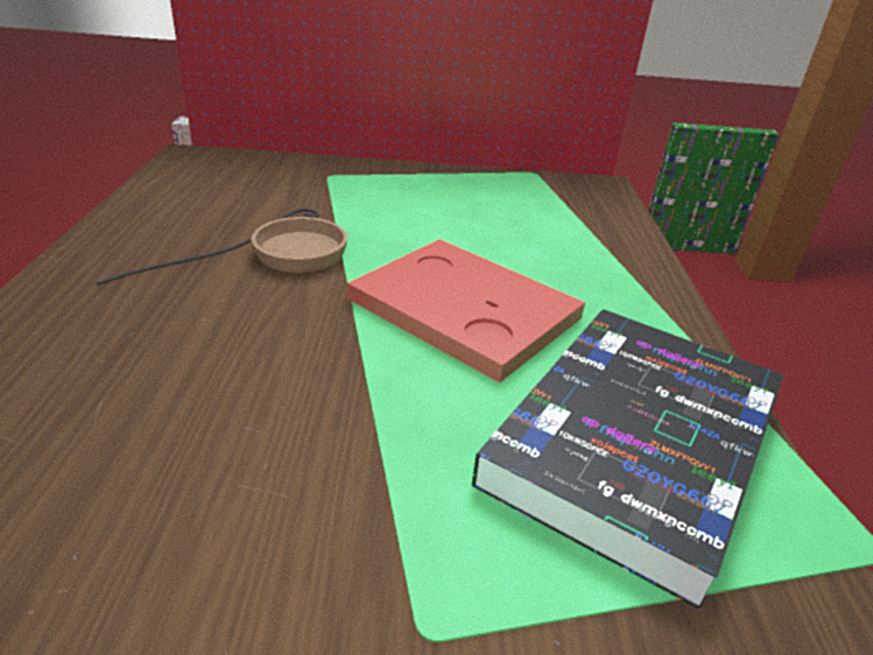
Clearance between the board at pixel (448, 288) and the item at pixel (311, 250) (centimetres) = 5.3
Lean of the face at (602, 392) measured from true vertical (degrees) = 90
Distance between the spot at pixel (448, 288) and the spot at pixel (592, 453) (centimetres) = 23.6
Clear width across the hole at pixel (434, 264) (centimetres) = 3.5
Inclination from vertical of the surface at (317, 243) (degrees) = 90
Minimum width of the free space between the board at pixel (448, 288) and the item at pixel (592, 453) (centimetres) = 2.4
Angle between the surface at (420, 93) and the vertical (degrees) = 0
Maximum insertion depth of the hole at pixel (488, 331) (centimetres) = 0.5
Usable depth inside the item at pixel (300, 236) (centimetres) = 1.5
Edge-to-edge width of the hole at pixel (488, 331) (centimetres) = 4.2
